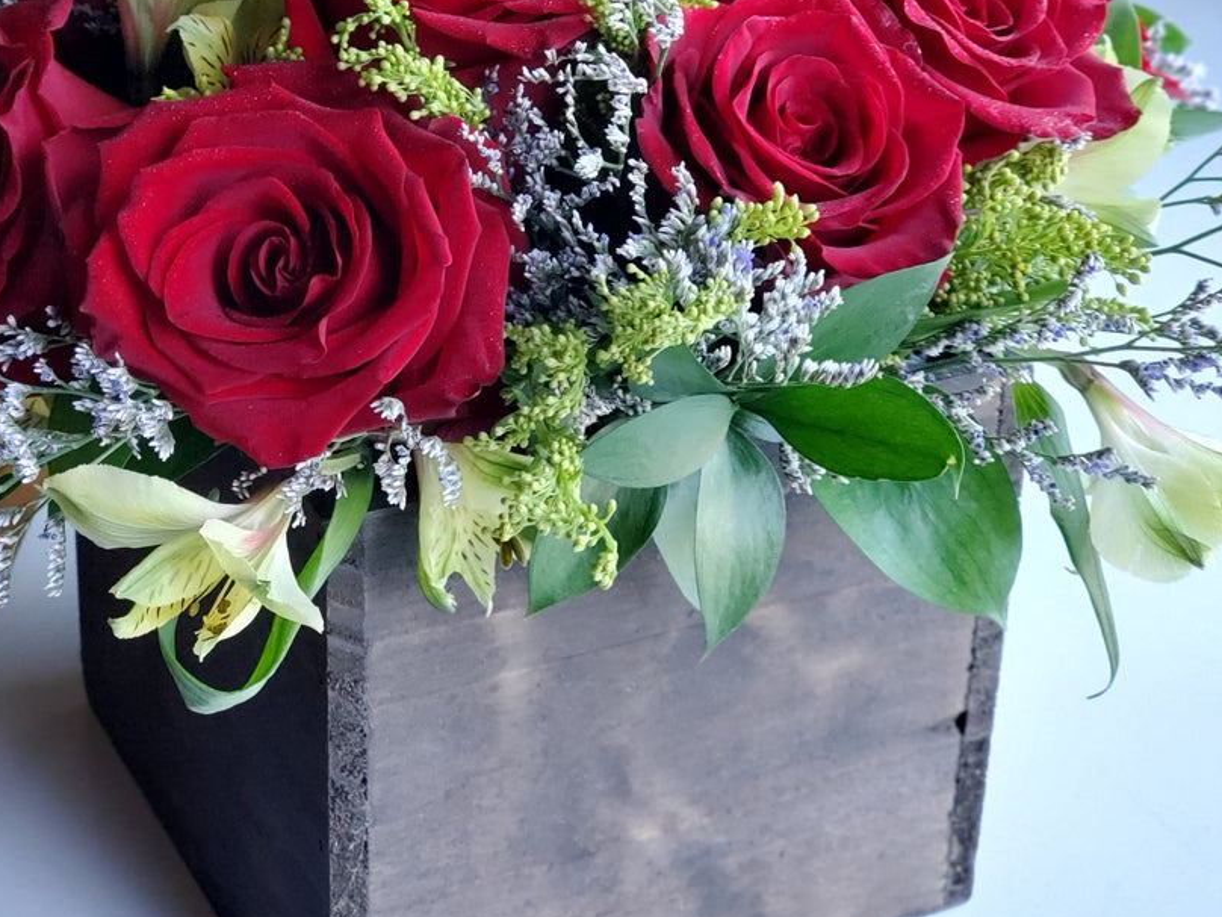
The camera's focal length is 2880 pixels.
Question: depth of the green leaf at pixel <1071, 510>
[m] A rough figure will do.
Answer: 0.60 meters

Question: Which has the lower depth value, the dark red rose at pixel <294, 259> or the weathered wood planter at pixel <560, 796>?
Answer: the dark red rose

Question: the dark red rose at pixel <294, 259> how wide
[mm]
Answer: 84 millimeters

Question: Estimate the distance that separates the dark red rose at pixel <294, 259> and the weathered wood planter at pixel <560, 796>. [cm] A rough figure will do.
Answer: 16 centimeters

